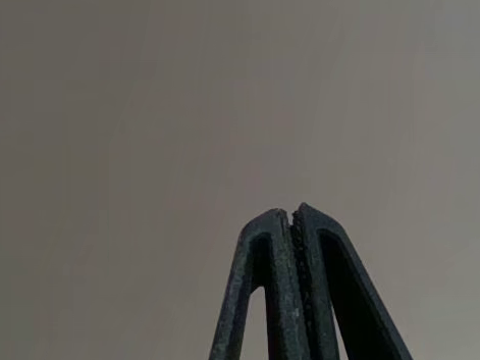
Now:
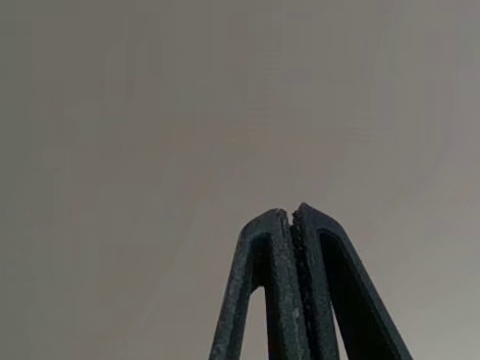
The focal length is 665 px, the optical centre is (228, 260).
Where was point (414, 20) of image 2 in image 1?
[274, 138]
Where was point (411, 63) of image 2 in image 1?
[277, 175]
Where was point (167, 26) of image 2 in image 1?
[39, 162]
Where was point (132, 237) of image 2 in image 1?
out of view
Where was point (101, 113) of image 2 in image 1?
out of view
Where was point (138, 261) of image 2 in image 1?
out of view
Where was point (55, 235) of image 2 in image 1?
out of view
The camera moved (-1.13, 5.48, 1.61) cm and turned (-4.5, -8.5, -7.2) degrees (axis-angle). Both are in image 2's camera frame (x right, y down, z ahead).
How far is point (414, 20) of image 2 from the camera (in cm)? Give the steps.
In image 1: (274, 138)
Lens distortion: small
Without the rotation = (274, 138) rotated by (4.5, 8.5, 7.2) degrees = (396, 93)
Shift in y = 93 - 20 = 73 px
Pixels from centre = 93 - 260 = -167 px
Depth = (focal length * move down - pixels from centre * move ahead) / shift = (665 * 5.48 - (-167) * 1.61) / 73 = (3644.2 - (-268.87)) / 73 = 3913.07 / 73 = 53.6 cm
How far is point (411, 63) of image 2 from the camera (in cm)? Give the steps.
In image 1: (277, 175)
Lens distortion: small
Without the rotation = (277, 175) rotated by (4.5, 8.5, 7.2) degrees = (393, 132)
Shift in y = 132 - 63 = 69 px
Pixels from centre = 132 - 260 = -128 px
Depth = (focal length * move down - pixels from centre * move ahead) / shift = (665 * 5.48 - (-128) * 1.61) / 69 = (3644.2 - (-206.08)) / 69 = 3850.28 / 69 = 55.8 cm
